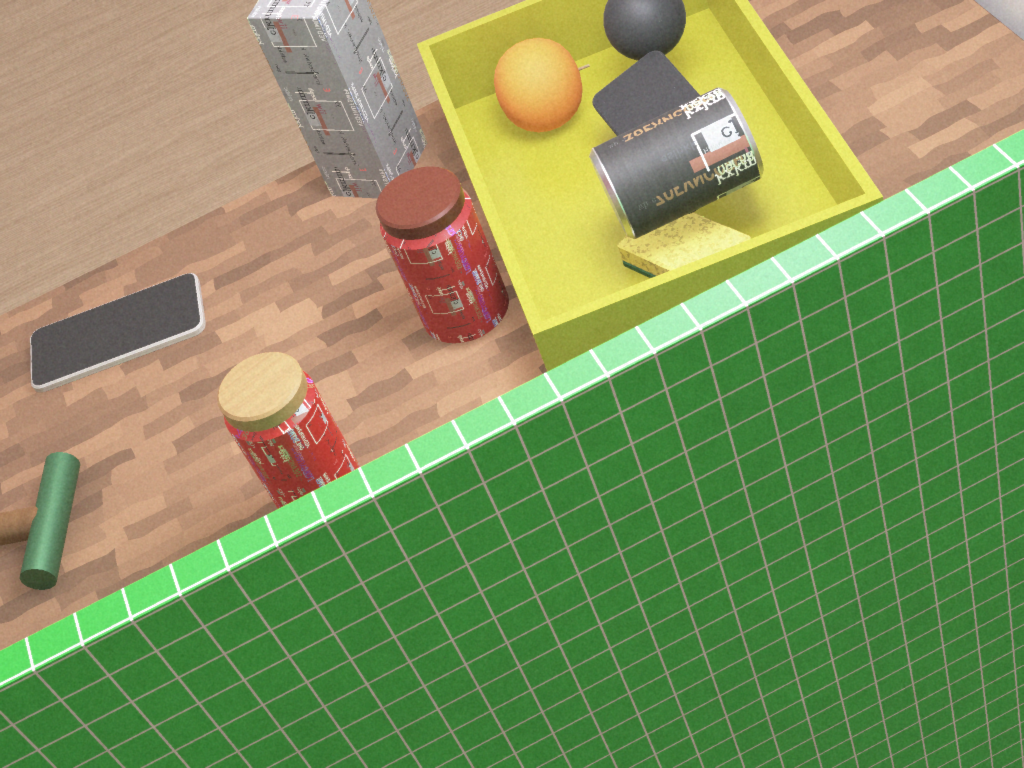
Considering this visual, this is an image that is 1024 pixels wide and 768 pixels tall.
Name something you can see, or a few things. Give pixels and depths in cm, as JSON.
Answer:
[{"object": "can", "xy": [677, 162], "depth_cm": 116.7}, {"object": "hammer", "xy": [44, 522], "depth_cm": 121.6}]

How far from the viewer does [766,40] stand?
1276mm

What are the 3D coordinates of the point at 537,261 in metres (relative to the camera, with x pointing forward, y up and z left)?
(1.290, 0.097, -0.020)

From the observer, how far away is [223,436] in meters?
1.262

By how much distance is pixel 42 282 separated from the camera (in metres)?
2.762

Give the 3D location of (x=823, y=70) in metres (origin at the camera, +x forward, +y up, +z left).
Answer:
(1.350, 0.259, -0.257)

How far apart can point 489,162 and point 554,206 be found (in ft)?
0.296

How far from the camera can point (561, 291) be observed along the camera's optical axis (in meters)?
1.261

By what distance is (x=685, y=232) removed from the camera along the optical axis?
4.039 feet

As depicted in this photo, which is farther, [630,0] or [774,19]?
[774,19]

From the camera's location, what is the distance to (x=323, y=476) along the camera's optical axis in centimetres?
111.8

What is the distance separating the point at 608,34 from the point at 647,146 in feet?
0.597

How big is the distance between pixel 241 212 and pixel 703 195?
0.454 m

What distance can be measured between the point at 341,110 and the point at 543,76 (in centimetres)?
16.6

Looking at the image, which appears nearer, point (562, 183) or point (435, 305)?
point (435, 305)

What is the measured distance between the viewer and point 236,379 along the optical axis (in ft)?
3.588

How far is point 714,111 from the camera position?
116.9cm

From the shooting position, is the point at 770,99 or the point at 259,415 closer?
the point at 259,415
